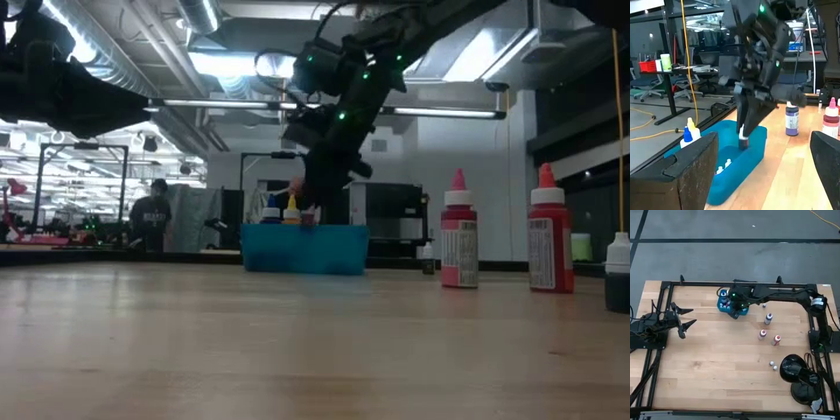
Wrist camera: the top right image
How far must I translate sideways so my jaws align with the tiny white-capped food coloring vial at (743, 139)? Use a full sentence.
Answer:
Measured left/right from the fingertips, the tiny white-capped food coloring vial at (743, 139) sits 2.2 cm left.
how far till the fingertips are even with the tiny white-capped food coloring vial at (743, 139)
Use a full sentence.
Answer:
Depth-wise, along the approach, the tiny white-capped food coloring vial at (743, 139) lies in front of the fingers by 20.9 cm.
